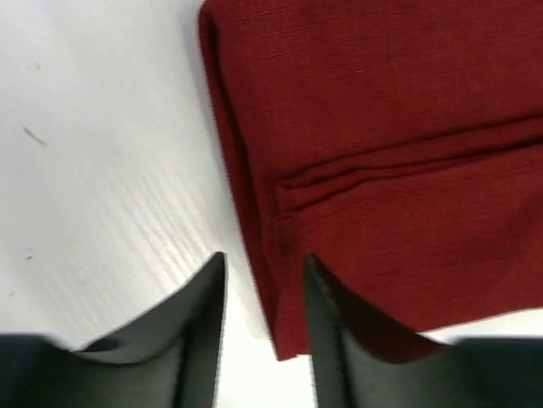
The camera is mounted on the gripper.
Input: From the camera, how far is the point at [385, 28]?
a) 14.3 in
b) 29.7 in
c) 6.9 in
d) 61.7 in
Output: c
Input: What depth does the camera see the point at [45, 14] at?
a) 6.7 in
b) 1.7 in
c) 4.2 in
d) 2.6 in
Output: a
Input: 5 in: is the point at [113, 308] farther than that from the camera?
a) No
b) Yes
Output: b
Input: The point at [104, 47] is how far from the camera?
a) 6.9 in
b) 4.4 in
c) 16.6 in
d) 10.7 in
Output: a
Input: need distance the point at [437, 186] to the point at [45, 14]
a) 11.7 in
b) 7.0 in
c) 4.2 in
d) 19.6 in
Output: b
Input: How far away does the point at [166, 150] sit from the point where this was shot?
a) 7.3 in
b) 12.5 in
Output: a
